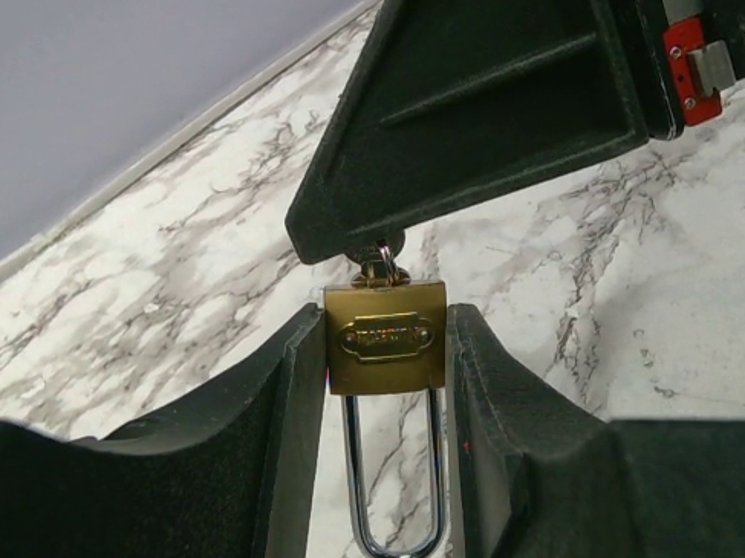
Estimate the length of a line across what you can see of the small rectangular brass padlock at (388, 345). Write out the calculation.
Real size ≈ 2.6 cm
Edge pixels: (385, 286), (391, 393)
Size in the image = √((391 - 385)² + (393 - 286)²) = 107 px
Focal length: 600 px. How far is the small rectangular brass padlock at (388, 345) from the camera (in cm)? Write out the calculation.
Depth = focal length · real size / size in the image = 600 · 2.6 / 107 = 14.6 cm
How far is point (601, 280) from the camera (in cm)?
35.1
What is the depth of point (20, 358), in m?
0.41
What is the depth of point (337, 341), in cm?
14.2
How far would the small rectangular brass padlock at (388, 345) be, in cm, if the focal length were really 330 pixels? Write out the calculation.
Depth = focal length · real size / size in the image = 330 · 2.6 / 107 = 8.0 cm
